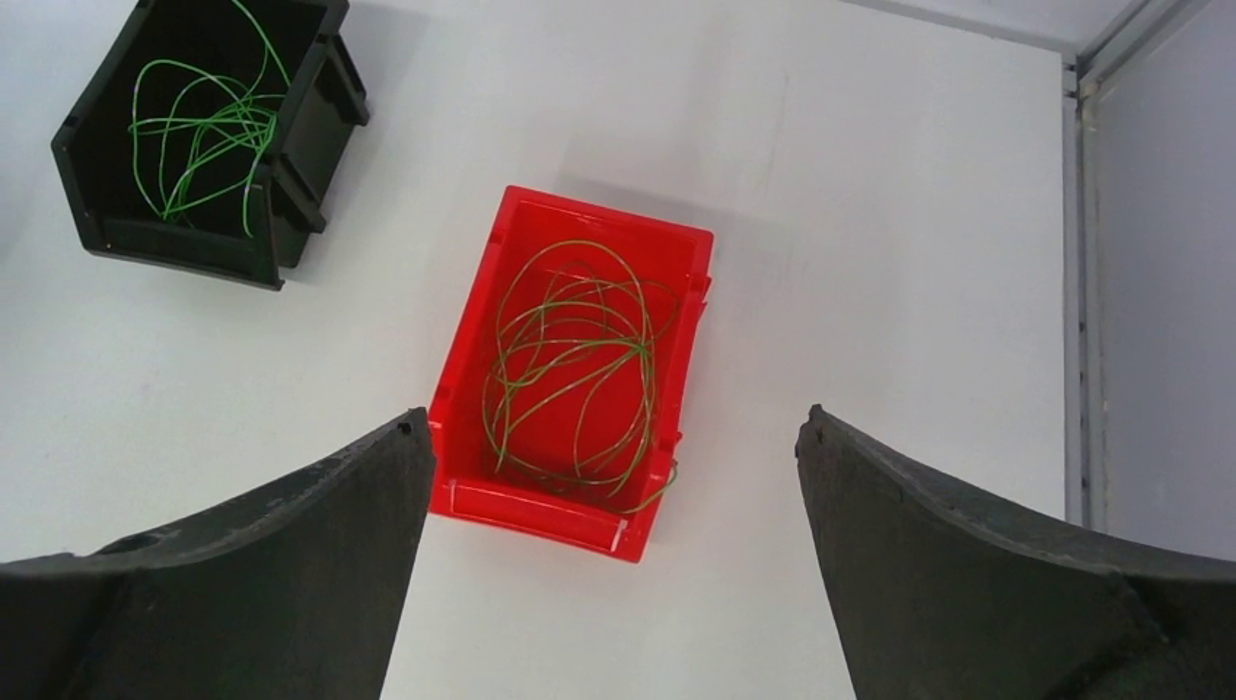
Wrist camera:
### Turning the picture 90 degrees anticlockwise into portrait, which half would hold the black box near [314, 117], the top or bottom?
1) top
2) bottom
2

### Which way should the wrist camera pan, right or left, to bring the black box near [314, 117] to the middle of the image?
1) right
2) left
2

